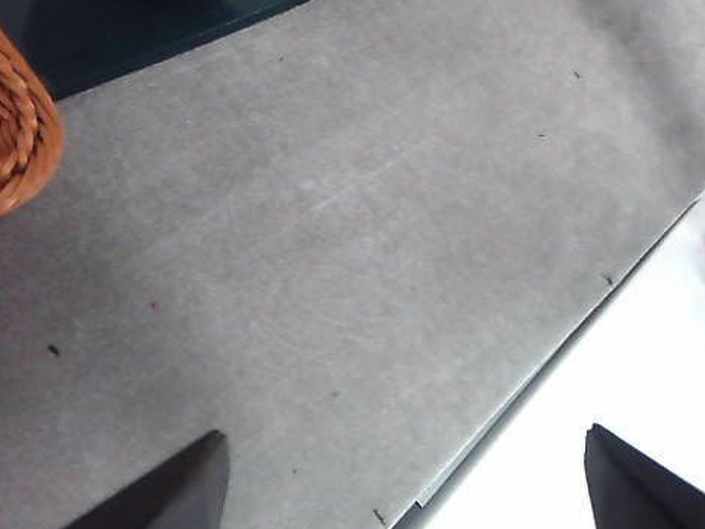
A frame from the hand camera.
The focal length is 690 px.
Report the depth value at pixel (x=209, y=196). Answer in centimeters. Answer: Roughly 34.5 cm.
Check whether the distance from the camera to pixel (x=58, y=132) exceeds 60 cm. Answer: no
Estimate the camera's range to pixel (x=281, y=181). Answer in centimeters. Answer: 36.4 cm, roughly.
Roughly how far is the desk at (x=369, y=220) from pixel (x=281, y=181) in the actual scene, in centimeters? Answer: It comes to 5.2 cm.
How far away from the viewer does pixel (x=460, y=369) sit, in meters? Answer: Looks like 0.365 m.
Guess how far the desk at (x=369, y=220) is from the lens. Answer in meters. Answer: 0.377 m, roughly.
